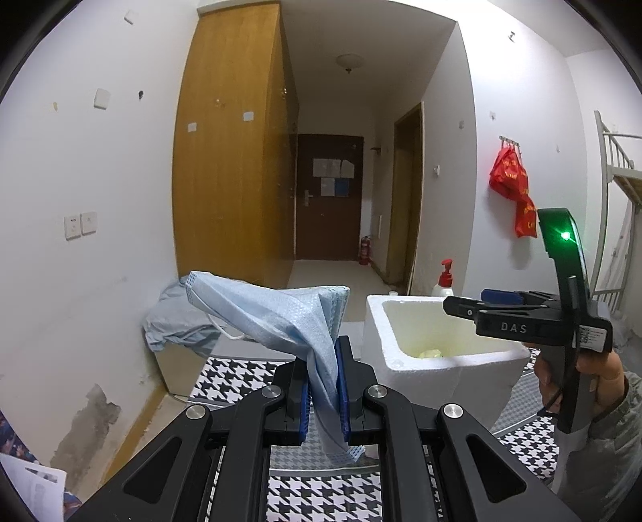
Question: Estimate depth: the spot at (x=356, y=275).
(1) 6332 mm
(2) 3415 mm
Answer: (2)

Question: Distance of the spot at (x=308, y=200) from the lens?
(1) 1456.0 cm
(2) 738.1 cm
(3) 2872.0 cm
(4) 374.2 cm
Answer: (4)

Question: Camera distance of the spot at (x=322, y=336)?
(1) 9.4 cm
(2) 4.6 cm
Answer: (1)

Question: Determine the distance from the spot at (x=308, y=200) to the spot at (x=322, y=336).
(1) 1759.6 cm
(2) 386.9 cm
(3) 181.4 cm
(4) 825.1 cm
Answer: (2)

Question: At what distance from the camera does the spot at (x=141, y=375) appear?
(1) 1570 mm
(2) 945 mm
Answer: (2)

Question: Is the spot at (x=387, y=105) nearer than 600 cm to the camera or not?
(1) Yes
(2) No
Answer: (1)

